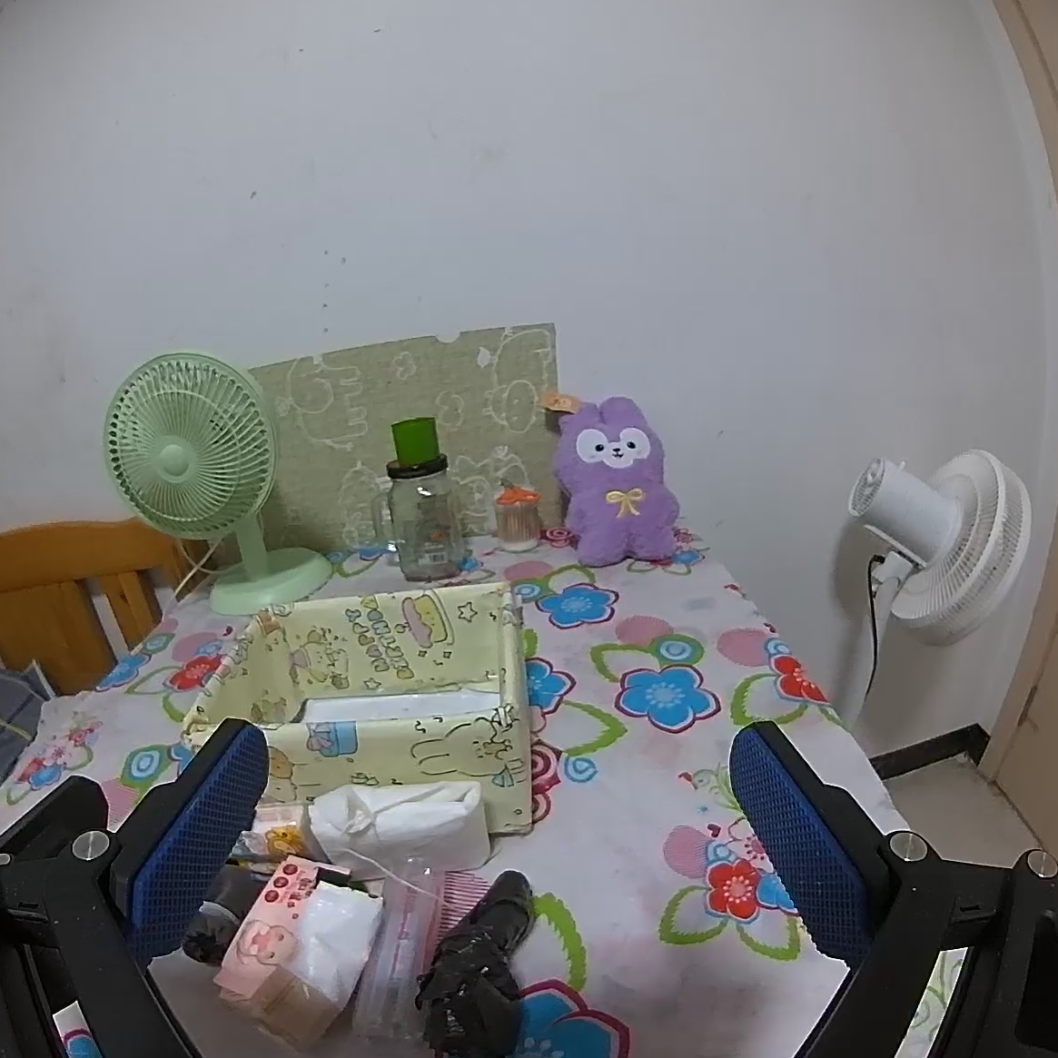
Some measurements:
Input: Suppose the purple plush rabbit stays put and the green desk fan gets nudged toward it. Seen from the camera, does the green desk fan slide left or right?
Output: right
Input: Which vertical rule-of-thirds line is the wooden headboard at [25, 580] farther from: left or right?
Output: right
Input: Explaining to a person looking back at the camera: is the green desk fan on their right or left relative to the purple plush rabbit?
Output: right
Input: Moving the wooden headboard at [25, 580] which way, right or left, would make it less off-centre in the picture?
Output: right
